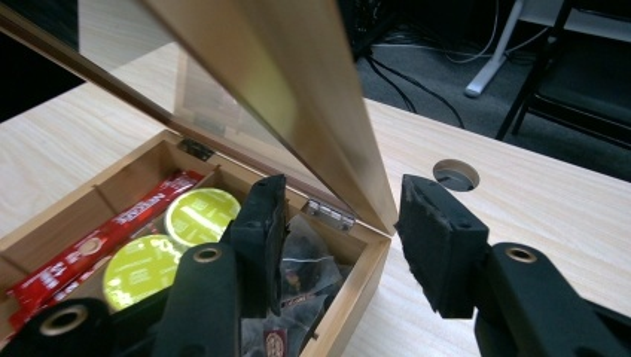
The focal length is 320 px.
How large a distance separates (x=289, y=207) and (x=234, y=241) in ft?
0.555

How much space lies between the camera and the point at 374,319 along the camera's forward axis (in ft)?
0.833

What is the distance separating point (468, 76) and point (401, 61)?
1.178ft

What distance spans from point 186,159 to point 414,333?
0.786 ft

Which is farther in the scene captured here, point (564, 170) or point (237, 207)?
point (564, 170)

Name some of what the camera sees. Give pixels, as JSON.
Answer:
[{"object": "lid", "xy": [298, 76]}]

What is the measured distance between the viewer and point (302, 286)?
214mm

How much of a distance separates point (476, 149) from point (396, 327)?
0.243 meters

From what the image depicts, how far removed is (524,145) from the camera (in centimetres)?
131.9

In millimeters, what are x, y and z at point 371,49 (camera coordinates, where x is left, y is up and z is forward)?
(-322, 734, 1844)

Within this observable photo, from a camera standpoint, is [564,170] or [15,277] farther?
[564,170]

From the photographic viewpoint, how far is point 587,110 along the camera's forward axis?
0.813 m

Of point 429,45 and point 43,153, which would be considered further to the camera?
point 429,45

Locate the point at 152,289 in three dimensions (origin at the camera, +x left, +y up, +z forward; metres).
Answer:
(0.103, -0.070, 0.203)

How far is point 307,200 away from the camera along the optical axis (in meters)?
0.242

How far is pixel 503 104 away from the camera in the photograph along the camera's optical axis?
150.8cm

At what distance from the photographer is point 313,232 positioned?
0.715 ft

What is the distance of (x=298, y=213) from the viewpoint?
0.238 metres
